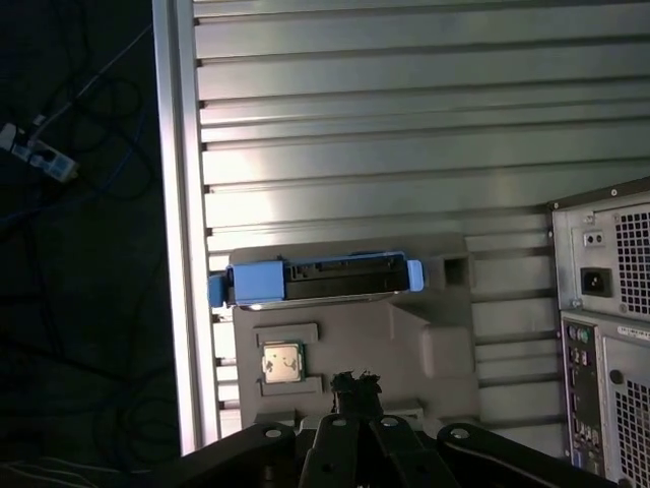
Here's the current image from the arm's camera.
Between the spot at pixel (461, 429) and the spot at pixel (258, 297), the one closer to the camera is the spot at pixel (461, 429).
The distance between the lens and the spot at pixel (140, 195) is 115.6 centimetres.
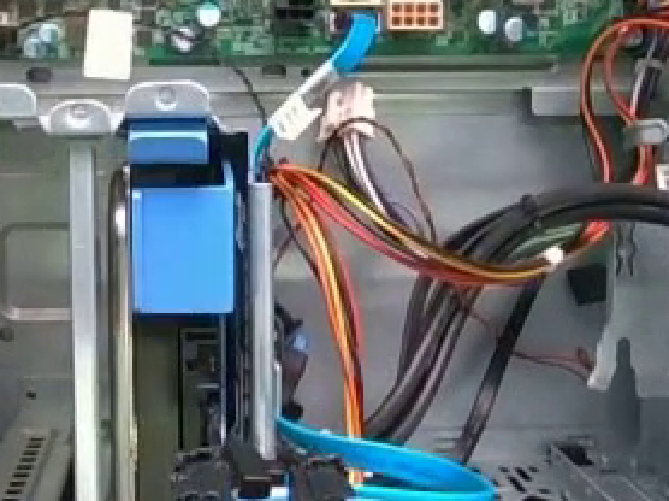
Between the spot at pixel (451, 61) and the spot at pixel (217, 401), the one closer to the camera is the spot at pixel (217, 401).
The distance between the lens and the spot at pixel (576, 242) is 33.0 centimetres.
